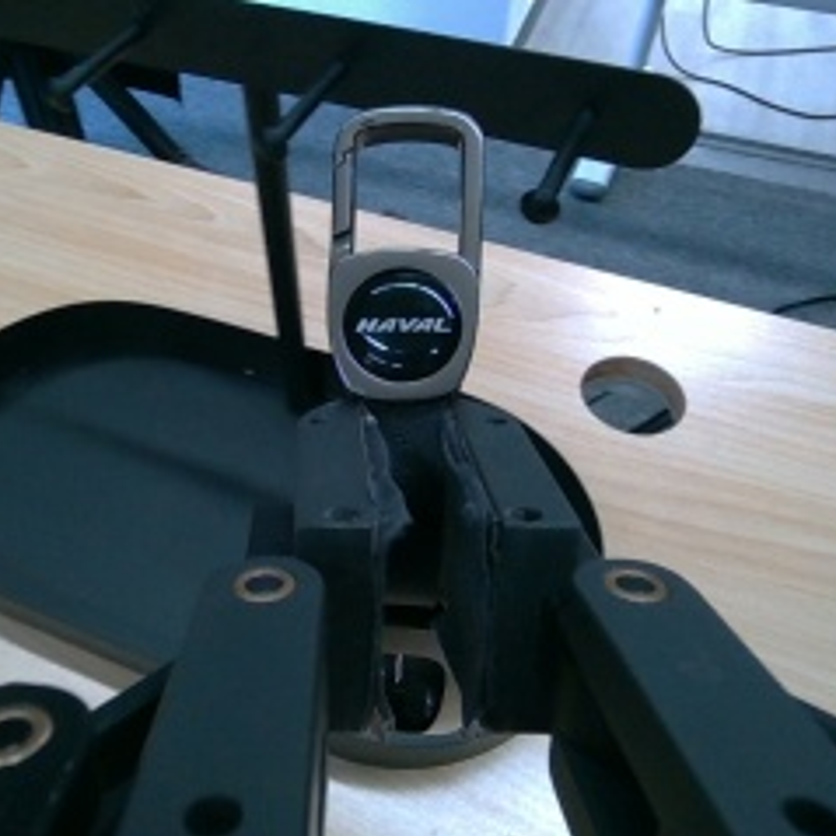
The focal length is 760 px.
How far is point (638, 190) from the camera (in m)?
1.556
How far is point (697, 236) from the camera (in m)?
1.465
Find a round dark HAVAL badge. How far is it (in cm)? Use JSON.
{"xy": [404, 323], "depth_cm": 10.9}
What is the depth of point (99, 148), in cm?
51.0
